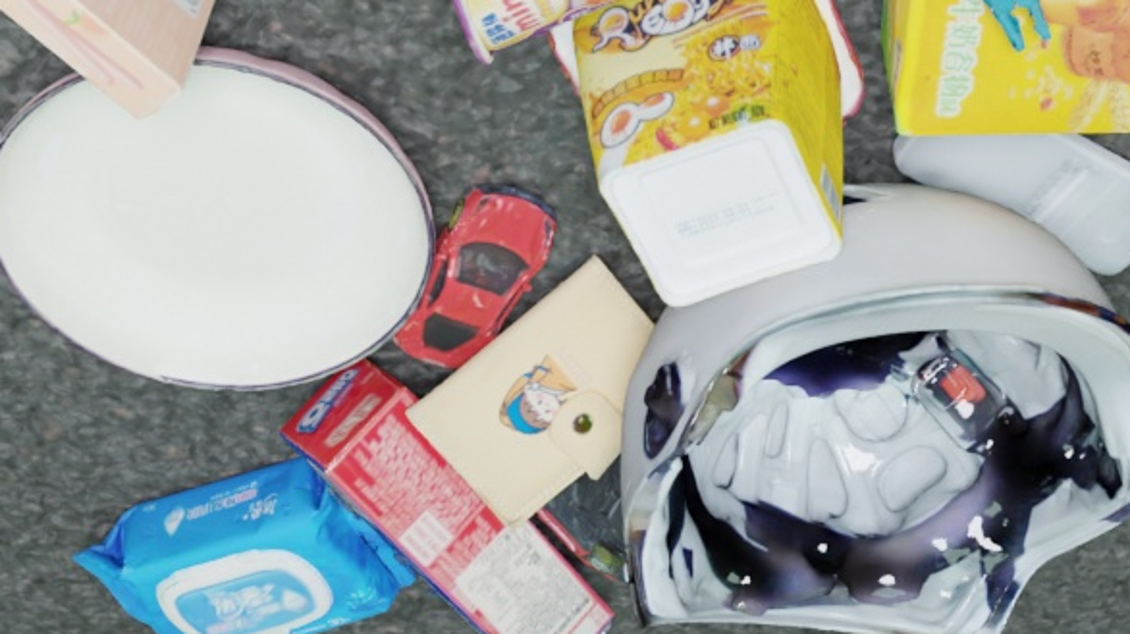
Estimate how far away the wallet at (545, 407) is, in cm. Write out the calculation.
Edge pixels: (461, 475), (650, 319)
Real span: about 11.6 cm
Span in the image = sqrt((650 - 461)^2 + (475 - 319)^2) = 245 px
Focal length: about 1770 px
Depth = focal length * real span / span in the image = 1770 * 11.6 / 245 = 83.8 cm
